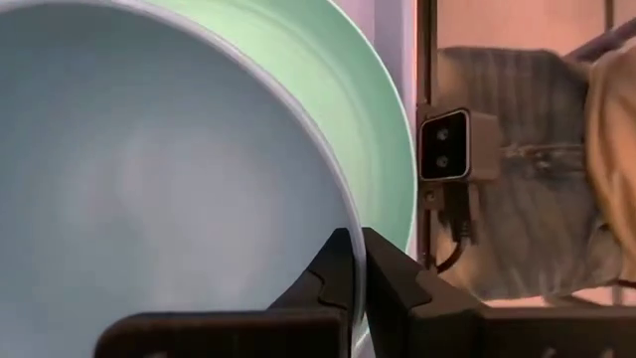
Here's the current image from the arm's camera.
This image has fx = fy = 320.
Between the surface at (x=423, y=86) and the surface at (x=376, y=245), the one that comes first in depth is the surface at (x=376, y=245).
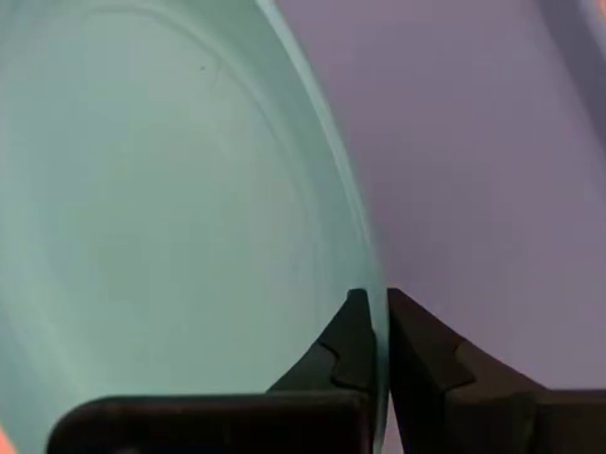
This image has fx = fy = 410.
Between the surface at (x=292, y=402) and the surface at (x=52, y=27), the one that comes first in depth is the surface at (x=292, y=402).
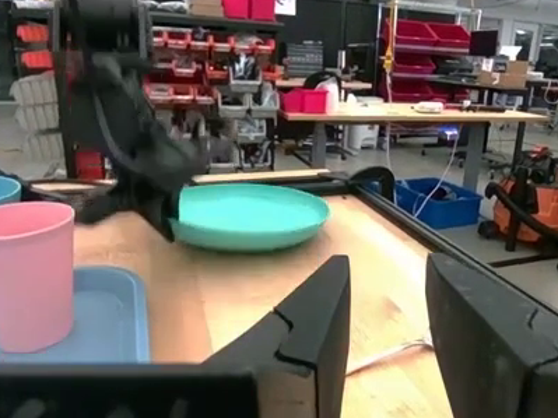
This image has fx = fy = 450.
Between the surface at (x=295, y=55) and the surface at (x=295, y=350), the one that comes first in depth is the surface at (x=295, y=350).
